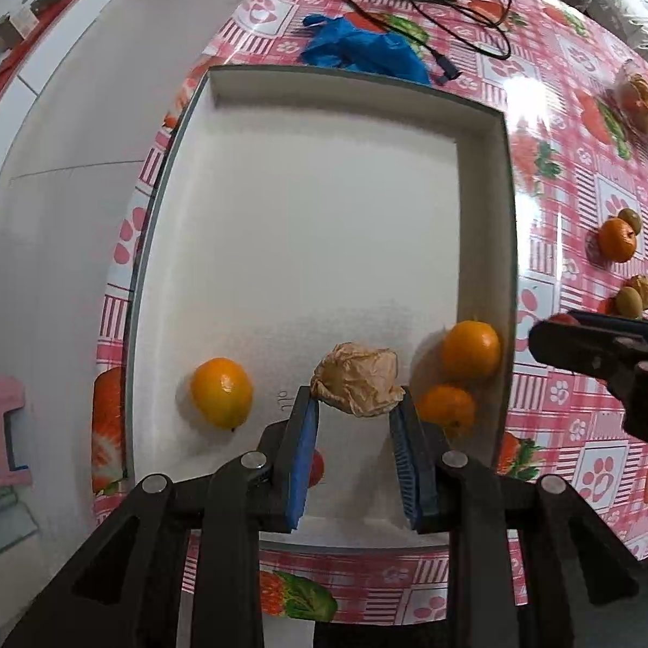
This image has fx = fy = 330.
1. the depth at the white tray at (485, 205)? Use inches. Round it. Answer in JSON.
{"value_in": 8}
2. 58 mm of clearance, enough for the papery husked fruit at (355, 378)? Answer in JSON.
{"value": true}
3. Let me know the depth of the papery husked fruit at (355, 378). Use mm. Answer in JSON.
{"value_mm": 106}
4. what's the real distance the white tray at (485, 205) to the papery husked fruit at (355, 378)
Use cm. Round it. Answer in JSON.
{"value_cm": 17}
